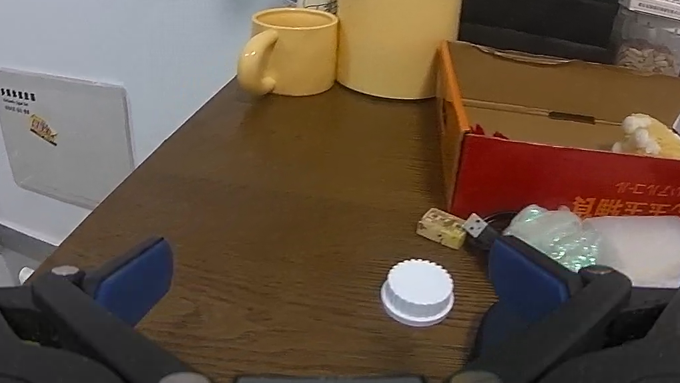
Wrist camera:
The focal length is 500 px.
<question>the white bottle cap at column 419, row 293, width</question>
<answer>about 4.1 cm</answer>
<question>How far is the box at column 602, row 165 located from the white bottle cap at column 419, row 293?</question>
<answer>about 15.7 cm</answer>
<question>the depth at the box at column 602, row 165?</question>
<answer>about 30.2 cm</answer>
